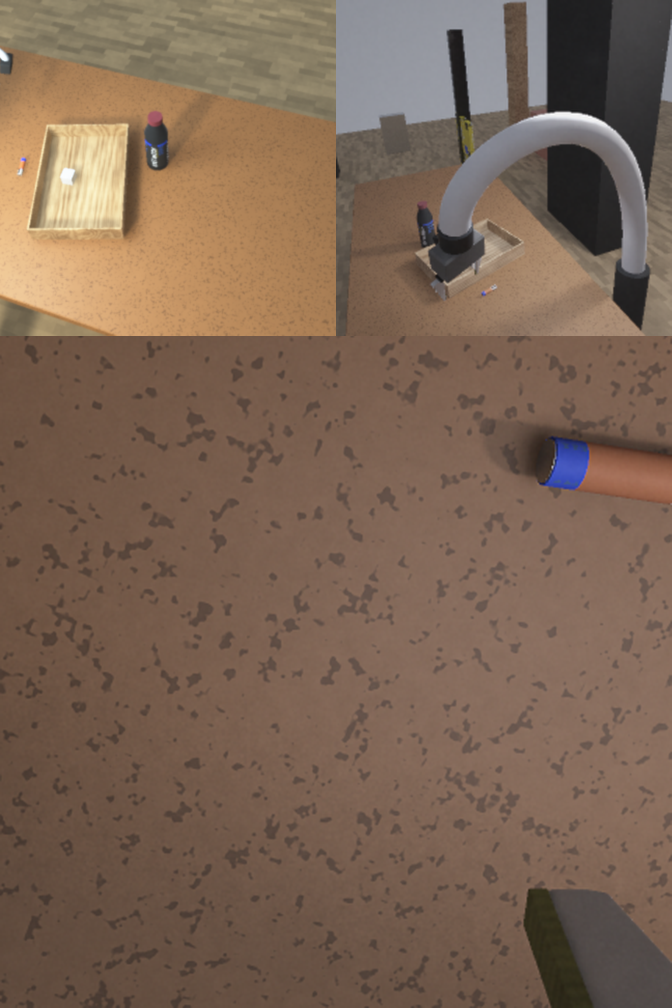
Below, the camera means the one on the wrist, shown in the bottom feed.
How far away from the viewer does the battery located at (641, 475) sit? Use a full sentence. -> Seen from the camera, the battery located at (641, 475) lies at a depth of 20.6 centimetres.
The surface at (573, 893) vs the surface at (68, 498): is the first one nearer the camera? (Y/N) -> Y
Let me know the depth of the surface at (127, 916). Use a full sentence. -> Judging by eye, the surface at (127, 916) is 22.6 centimetres from the camera.
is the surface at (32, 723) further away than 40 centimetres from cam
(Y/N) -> N
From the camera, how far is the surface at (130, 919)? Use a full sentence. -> Along the camera's viewing axis, the surface at (130, 919) is 22.6 centimetres out.
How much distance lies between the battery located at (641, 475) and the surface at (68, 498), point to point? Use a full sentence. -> The surface at (68, 498) lies at a distance from the battery located at (641, 475) of about 12.3 centimetres.
